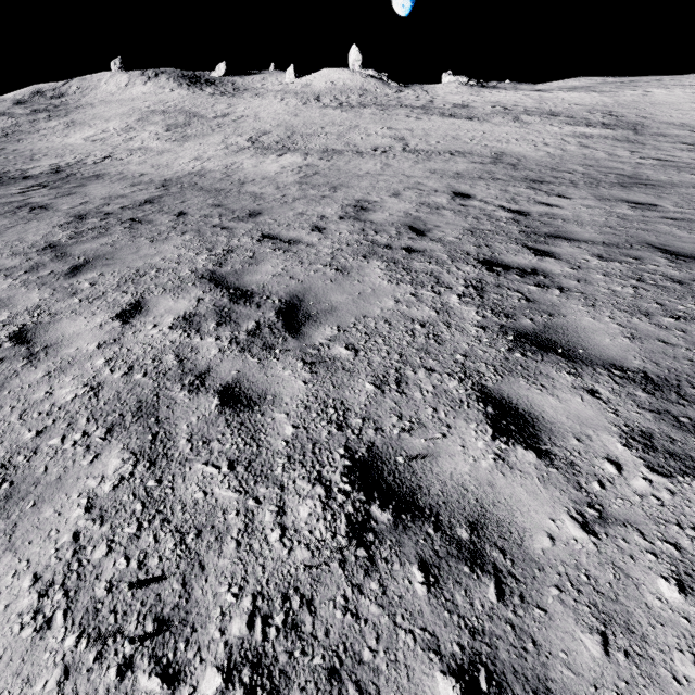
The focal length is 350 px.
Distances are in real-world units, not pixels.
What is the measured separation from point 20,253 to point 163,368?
5704 mm

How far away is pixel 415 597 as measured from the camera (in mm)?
1499

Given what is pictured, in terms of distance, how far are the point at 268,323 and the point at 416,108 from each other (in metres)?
35.4

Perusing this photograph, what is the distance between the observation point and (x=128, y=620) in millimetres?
1468

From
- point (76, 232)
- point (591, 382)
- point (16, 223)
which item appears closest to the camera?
point (591, 382)

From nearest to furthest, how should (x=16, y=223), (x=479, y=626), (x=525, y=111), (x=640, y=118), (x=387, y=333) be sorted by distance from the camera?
(x=479, y=626) → (x=387, y=333) → (x=16, y=223) → (x=640, y=118) → (x=525, y=111)

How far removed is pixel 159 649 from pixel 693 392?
141 inches

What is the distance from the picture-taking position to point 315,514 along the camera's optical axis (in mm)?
1840

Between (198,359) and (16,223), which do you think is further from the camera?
(16,223)

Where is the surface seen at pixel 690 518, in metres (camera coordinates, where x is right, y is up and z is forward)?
(1.72, -0.86, 1.75)

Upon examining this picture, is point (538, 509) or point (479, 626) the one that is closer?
point (479, 626)

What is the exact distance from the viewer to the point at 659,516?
69.4 inches

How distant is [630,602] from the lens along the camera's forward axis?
1.46 meters

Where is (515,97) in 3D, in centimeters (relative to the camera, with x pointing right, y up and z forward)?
(1643, 2451, 3403)

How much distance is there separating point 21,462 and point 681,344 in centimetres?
520

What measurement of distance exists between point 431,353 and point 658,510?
1.76m

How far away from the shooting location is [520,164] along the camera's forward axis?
13.7 m

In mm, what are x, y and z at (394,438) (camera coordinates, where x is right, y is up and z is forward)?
(309, -593, 2273)

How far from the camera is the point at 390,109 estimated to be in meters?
31.4

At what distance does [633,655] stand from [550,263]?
188 inches

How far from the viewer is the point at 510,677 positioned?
128 cm

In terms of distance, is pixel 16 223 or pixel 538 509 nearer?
pixel 538 509

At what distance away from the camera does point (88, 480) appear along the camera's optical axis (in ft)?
6.83
